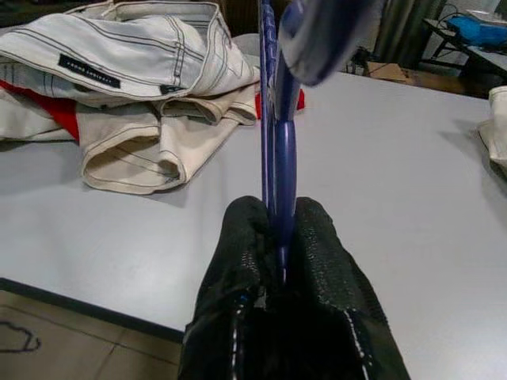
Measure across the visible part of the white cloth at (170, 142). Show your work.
Real span ≈ 16.2 cm
Edge pixels: (83, 152), (227, 136)
Span in the image = √((227 − 83)² + (152 − 136)²) = 145 px
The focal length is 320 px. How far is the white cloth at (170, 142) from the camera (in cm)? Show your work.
Distance from the camera = focal length × real span / span in the image = 320 × 16.2 / 145 = 35.8 cm
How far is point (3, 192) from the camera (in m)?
0.288
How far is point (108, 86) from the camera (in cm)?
32.5
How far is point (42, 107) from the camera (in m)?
0.344
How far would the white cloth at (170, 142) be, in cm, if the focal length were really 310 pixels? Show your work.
Distance from the camera = focal length × real span / span in the image = 310 × 16.2 / 145 = 34.6 cm
